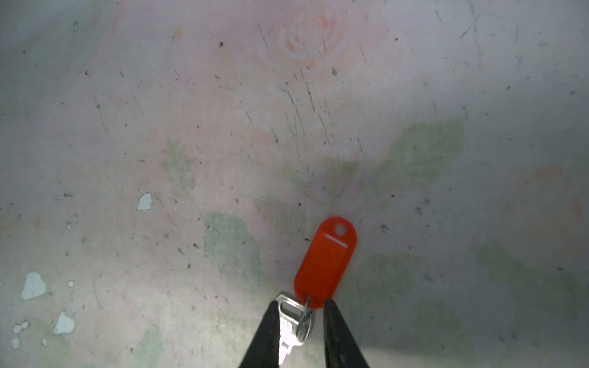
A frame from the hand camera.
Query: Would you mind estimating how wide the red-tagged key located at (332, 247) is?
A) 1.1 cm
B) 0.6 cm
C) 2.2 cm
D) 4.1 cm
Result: C
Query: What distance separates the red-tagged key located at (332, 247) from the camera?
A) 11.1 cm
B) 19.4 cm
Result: A
